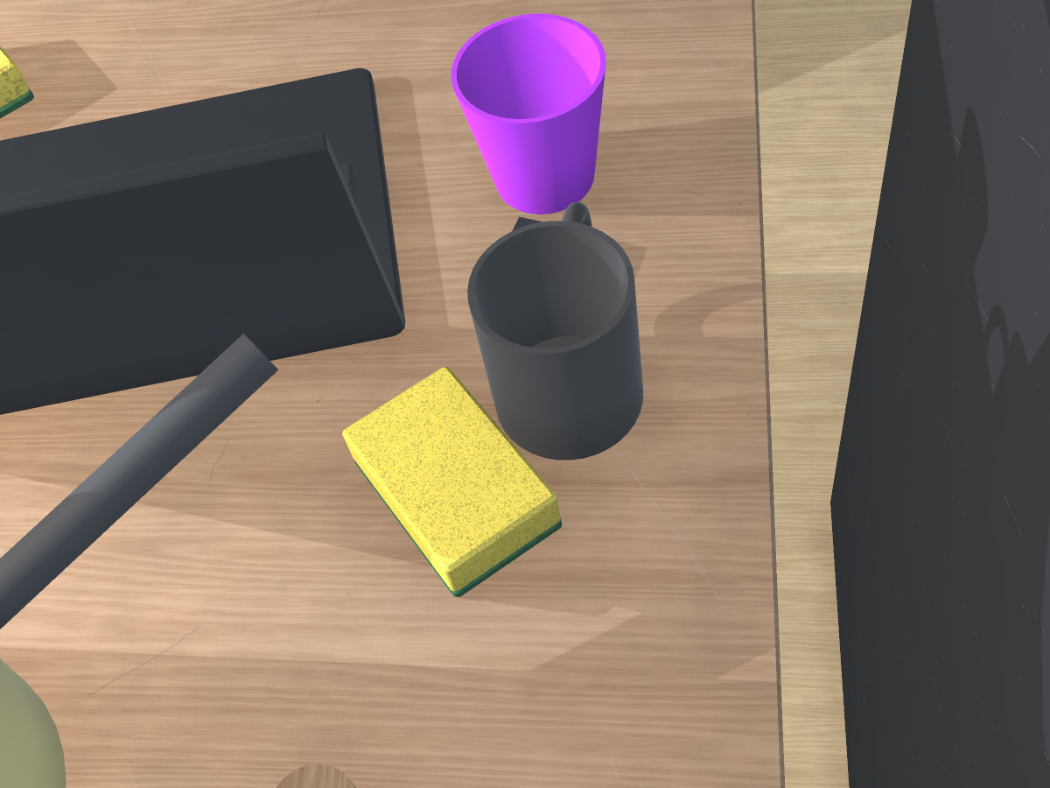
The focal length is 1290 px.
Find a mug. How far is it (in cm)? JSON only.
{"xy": [558, 308], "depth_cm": 65.9}
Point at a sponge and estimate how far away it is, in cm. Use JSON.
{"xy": [453, 481], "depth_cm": 60.7}
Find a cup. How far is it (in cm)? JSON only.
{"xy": [534, 86], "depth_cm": 73.2}
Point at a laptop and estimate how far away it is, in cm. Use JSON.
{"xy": [194, 239], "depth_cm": 56.2}
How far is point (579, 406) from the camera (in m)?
0.60
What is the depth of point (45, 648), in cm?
61.9
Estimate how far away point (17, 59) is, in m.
0.86
